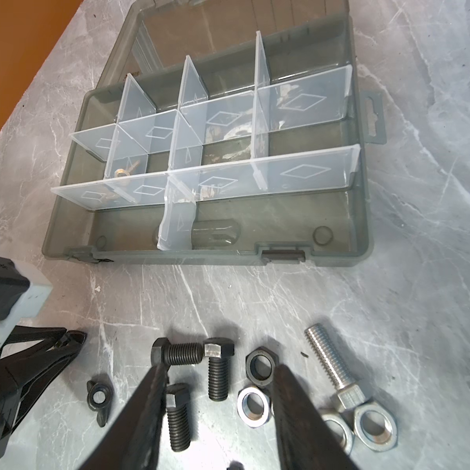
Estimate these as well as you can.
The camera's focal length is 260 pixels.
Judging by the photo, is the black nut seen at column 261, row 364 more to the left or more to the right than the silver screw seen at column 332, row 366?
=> Left
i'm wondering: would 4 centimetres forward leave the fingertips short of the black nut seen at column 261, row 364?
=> Yep
